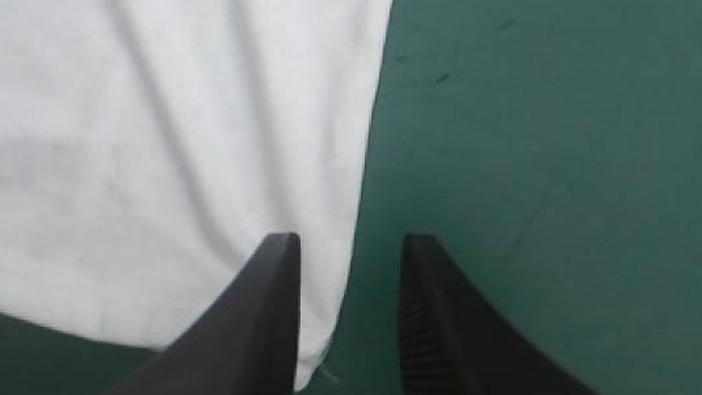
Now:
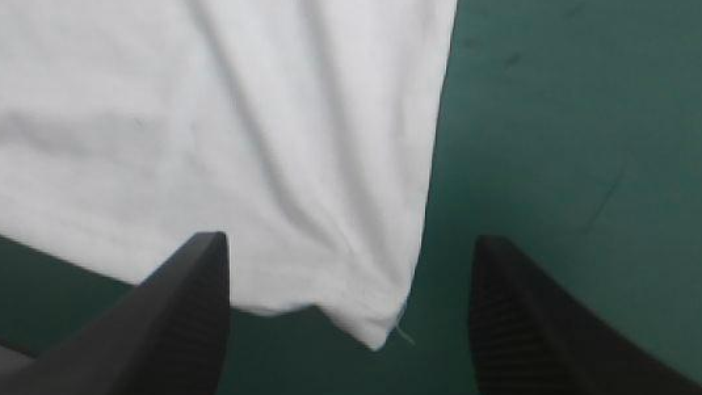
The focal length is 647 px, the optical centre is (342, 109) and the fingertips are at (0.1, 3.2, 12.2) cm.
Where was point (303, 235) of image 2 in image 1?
[228, 268]
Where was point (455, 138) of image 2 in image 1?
[386, 161]
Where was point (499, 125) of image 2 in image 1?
[428, 147]
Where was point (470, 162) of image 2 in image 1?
[400, 186]
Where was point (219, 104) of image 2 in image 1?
[143, 126]
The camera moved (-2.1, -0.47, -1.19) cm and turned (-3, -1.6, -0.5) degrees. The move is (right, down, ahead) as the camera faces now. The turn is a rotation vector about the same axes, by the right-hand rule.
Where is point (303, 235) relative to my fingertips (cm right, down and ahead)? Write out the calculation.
Same point in image 1: (228, 268)
Lens distortion: small
With the camera's turn undone = (228, 268) rotated by (3, 1.6, 0.5) degrees = (247, 231)
Disparity in x = 247 - 303 = -56 px
Pixels from centre = 247 - 342 = -95 px
Depth = (focal length * move right - pixels from centre * move ahead) / disparity = (647 * (-2.1) - (-95) * (-1.19)) / (-56) = (-1358.7 - 113.05) / (-56) = -1471.75 / (-56) = 26.3 cm
Right of the camera = (x - centre x) * depth / focal length = (303 - 342) * 26.3 / 647 = -1.6 cm
Down from the camera = (y - centre y) * depth / focal length = (235 - 109) * 26.3 / 647 = 5.1 cm
Offset = (right, down, depth) - fingertips = (-1.6, 5.1, 26.3) - (0.1, 3.2, 12.2) = (-1.7, 1.9, 14.1) cm
Between the fingers? no
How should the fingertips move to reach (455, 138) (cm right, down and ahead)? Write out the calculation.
Same point in image 1: (386, 161)
Lens distortion: small
With the camera's turn undone = (386, 161) rotated by (3, 1.6, 0.5) degrees = (404, 128)
Disparity in x = 404 - 455 = -51 px
Pixels from centre = 404 - 342 = 62 px
Depth = (focal length * move right - pixels from centre * move ahead) / disparity = (647 * (-2.1) - 62 * (-1.19)) / (-51) = (-1358.7 - (-73.78)) / (-51) = -1284.92 / (-51) = 25.2 cm
Right of the camera = (x - centre x) * depth / focal length = (455 - 342) * 25.2 / 647 = 4.4 cm
Down from the camera = (y - centre y) * depth / focal length = (138 - 109) * 25.2 / 647 = 1.1 cm
Offset = (right, down, depth) - fingertips = (4.4, 1.1, 25.2) - (0.1, 3.2, 12.2) = (4.3, -2.1, 13.0) cm
Between the fingers? no
